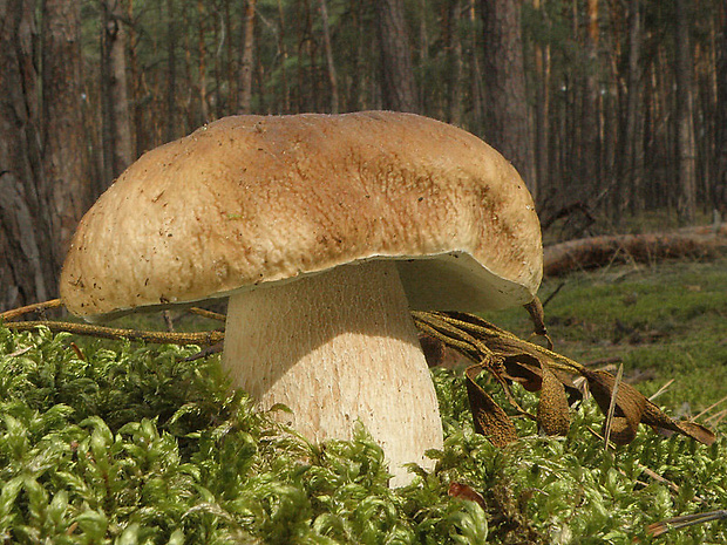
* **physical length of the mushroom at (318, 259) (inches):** 5.0
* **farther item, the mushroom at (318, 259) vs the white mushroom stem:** white mushroom stem
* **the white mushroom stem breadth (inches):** 2.1
